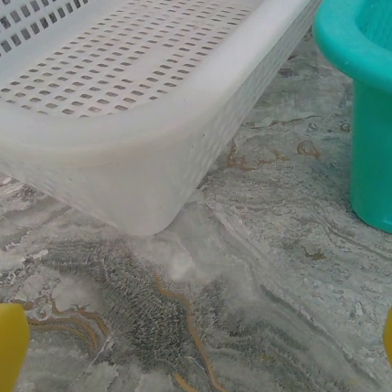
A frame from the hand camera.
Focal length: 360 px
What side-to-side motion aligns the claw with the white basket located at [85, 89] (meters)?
0.088 meters left.
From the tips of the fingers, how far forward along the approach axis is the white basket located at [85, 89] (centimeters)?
~20.1 centimeters.
